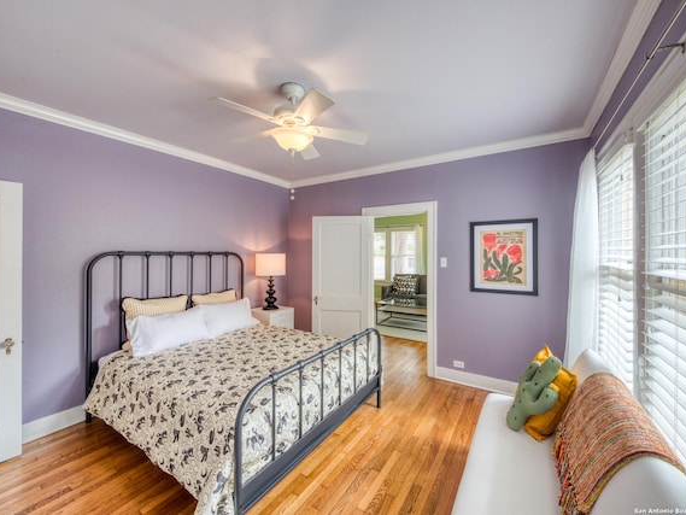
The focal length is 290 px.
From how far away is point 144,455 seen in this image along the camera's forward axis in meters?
2.27

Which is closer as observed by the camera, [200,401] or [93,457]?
[200,401]

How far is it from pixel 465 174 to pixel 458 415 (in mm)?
2520

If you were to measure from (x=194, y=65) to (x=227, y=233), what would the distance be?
2.28 m

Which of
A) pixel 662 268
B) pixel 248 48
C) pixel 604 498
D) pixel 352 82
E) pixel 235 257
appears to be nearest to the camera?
pixel 604 498

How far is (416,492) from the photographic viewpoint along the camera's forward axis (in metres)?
1.83

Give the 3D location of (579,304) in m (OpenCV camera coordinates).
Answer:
(1.87, 0.37, 2.25)

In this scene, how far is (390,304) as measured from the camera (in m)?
6.10

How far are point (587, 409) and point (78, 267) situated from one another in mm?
3758

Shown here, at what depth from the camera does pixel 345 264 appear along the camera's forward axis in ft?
13.3

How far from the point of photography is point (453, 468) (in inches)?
79.6

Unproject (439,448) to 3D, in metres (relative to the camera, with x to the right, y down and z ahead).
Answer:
(0.76, 1.48, 2.24)

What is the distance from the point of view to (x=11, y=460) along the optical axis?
2209 mm

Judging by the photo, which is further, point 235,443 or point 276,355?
point 276,355

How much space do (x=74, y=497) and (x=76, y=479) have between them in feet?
0.62

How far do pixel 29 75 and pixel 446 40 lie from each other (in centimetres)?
267

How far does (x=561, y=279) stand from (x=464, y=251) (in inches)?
37.3

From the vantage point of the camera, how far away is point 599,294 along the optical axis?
2158 millimetres

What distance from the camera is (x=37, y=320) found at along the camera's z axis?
2476 millimetres

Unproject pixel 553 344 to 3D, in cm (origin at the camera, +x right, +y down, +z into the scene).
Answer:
(212, 87, 286)

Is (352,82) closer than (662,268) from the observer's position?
No

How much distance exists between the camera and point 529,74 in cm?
187

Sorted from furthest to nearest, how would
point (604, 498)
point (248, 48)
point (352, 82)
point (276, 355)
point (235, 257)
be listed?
point (235, 257) > point (276, 355) > point (352, 82) > point (248, 48) > point (604, 498)
